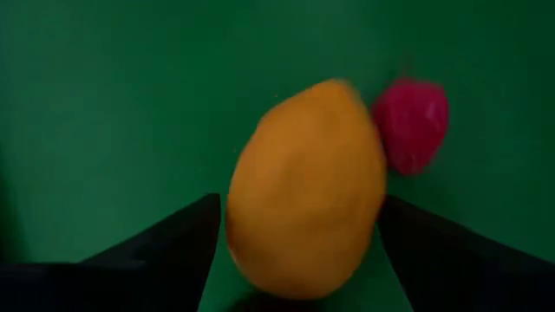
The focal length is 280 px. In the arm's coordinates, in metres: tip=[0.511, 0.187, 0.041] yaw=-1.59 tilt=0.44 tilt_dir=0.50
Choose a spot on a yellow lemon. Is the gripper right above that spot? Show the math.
Yellow lemon: at (305, 191)
Going straight down, the gripper lands at: (305, 207)
Error right in the image ~ 0.004 m
Error up in the image ~ 0.008 m
Image right, in the arm's axes = (cos(yaw), sin(yaw)) = (cos(-1.59), sin(-1.59)) = (-0.019, -1.000)
Image up, in the arm's axes = (-sin(yaw), cos(yaw)) = (1.000, -0.019)
Move = error right * image right + error up * image up = 0.004 * (-0.019, -1.000) + 0.008 * (1.000, -0.019) = (0.008, -0.004) m
New position = tip + move = (0.511, 0.187) + (0.008, -0.004) = (0.519, 0.183) m
Length of the move = sqrt(0.008**2 + (-0.004)**2) = 0.009 m
Lined up (within 0.02 m)? 0.009 < 0.02, so yes
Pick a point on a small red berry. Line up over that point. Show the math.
Small red berry: at (412, 123)
Going straight down, the gripper lands at: (305, 207)
Error right in the image ~ 0.040 m
Error up in the image ~ 0.033 m
Image right, in the arm's axes = (cos(yaw), sin(yaw)) = (cos(-1.59), sin(-1.59)) = (-0.019, -1.000)
Image up, in the arm's axes = (-sin(yaw), cos(yaw)) = (1.000, -0.019)
Move = error right * image right + error up * image up = 0.040 * (-0.019, -1.000) + 0.033 * (1.000, -0.019) = (0.032, -0.041) m
New position = tip + move = (0.511, 0.187) + (0.032, -0.041) = (0.543, 0.146) m
Length of the move = sqrt(0.032**2 + (-0.041)**2) = 0.052 m
Lined up before the move (within 0.02 m)? 0.052 >= 0.02, so no
